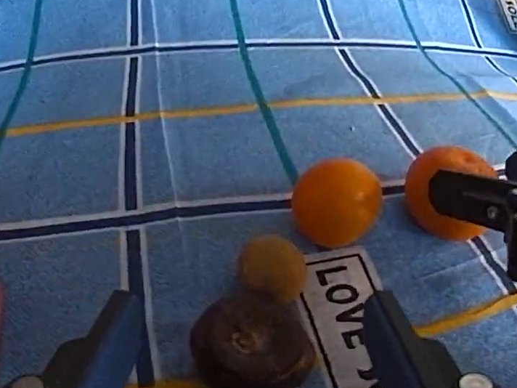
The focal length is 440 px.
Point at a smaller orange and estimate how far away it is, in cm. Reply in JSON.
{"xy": [339, 192], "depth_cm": 17.2}
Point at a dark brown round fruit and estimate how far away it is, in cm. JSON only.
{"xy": [250, 346], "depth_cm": 12.5}
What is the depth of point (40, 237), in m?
0.175
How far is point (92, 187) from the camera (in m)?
0.199
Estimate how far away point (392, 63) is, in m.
0.323
